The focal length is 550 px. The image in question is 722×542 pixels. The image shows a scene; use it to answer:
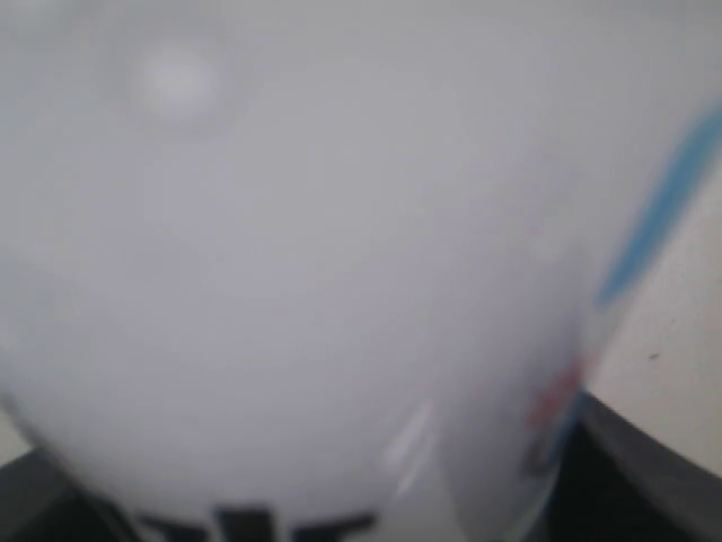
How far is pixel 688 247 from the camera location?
0.666ft

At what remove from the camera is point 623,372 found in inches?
6.63

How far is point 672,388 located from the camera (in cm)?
16.4

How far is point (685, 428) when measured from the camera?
0.155 metres

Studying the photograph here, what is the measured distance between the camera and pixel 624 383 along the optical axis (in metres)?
0.166

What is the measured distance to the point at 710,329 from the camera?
0.178 m

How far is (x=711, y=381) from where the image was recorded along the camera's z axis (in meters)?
0.165

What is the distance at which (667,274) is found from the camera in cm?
19.4
